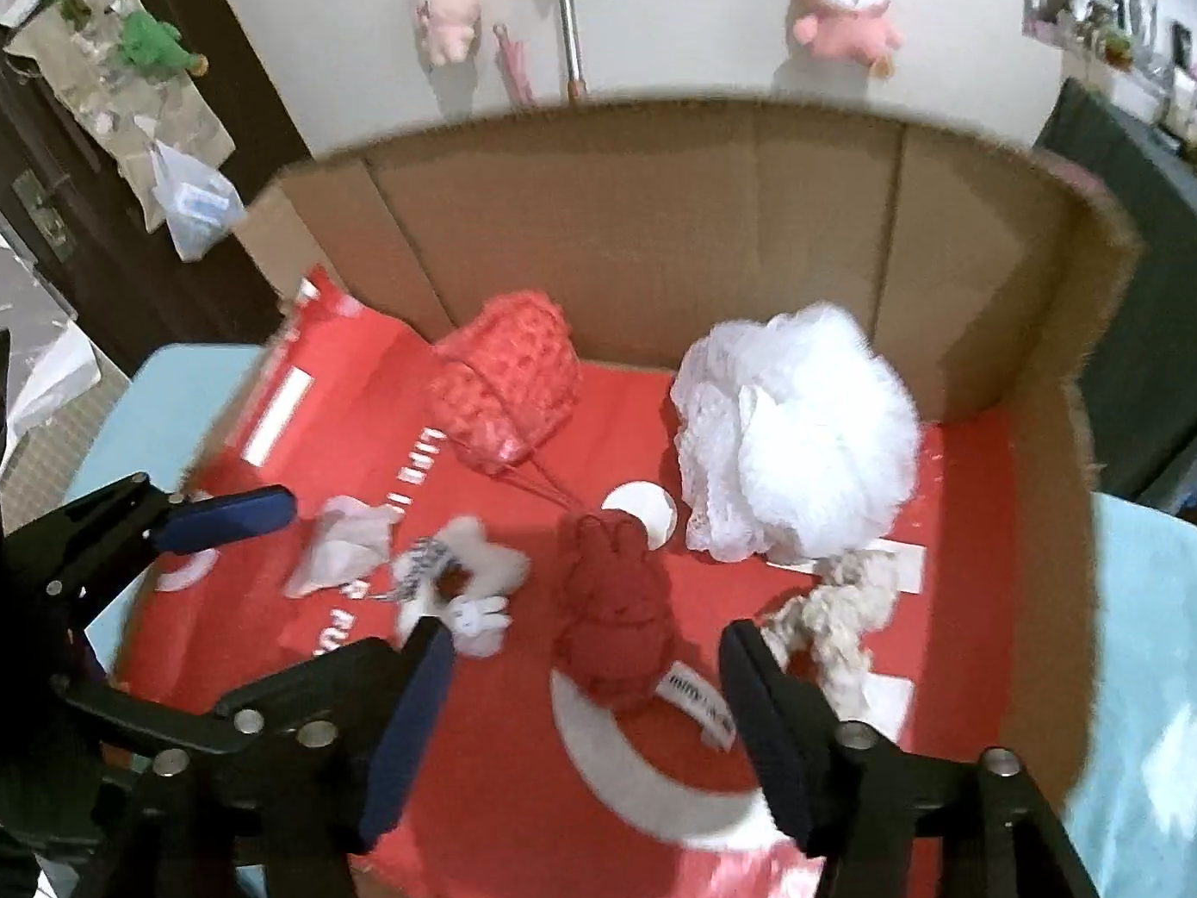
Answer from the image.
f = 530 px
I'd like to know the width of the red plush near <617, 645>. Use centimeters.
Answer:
3.7cm
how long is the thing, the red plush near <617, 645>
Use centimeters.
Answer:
7.0cm
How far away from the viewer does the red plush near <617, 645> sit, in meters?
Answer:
0.165m
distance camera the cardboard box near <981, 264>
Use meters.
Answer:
0.130m
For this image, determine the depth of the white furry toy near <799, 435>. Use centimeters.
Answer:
15.2cm
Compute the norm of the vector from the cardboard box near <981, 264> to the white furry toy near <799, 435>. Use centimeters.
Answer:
9.4cm
